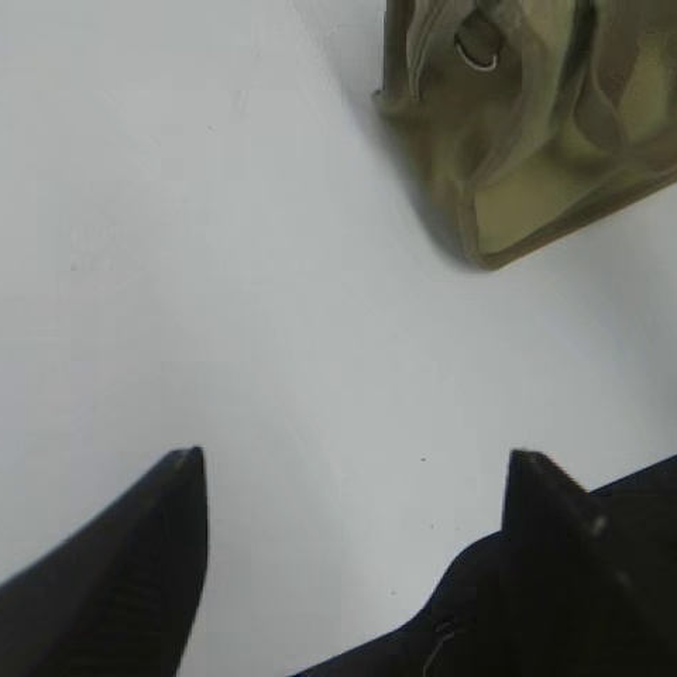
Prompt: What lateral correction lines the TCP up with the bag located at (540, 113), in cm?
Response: Right by 9.1 cm

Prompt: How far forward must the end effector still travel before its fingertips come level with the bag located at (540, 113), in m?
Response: 0.244 m

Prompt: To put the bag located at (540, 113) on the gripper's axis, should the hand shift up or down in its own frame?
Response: Up

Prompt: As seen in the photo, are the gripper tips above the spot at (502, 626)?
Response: Yes

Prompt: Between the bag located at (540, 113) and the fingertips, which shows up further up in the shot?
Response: The bag located at (540, 113)

